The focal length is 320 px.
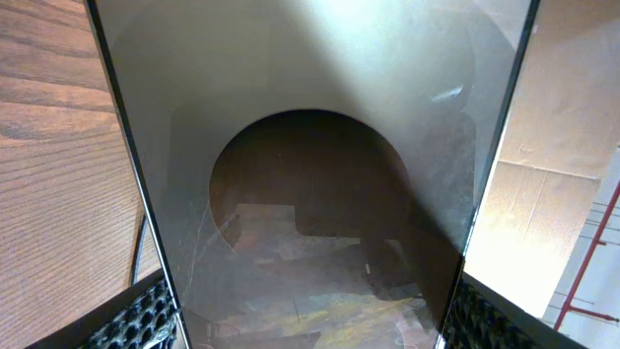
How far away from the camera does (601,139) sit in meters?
0.755

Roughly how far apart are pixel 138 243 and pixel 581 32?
950 mm

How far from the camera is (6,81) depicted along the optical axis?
167 mm

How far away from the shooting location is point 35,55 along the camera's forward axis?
179mm

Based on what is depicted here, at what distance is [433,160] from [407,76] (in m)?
0.021

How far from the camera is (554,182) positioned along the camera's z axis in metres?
0.801

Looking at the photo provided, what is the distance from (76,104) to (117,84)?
0.182 meters

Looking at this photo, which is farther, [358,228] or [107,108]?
[107,108]

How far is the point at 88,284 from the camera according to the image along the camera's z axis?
0.836 ft

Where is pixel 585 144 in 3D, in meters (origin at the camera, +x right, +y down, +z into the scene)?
(0.668, -0.073, 0.764)

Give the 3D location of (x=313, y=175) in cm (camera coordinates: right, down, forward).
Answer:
(0.1, 0.0, 8.0)

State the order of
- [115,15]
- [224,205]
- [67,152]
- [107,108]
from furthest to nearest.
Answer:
[107,108], [67,152], [224,205], [115,15]

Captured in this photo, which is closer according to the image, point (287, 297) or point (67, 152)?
point (287, 297)

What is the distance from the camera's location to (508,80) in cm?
7.0

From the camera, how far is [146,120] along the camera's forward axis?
2.88 inches

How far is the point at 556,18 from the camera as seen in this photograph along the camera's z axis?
0.711 metres

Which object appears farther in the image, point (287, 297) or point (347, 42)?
point (287, 297)

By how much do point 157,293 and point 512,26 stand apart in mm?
105

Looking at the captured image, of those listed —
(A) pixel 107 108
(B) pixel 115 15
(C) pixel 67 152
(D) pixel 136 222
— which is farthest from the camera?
(D) pixel 136 222

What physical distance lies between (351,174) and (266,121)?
2.4cm

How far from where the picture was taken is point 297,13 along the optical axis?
6.5cm

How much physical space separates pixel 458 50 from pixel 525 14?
0.015 metres

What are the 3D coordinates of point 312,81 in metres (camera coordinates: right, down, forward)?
(0.001, -0.021, 0.071)
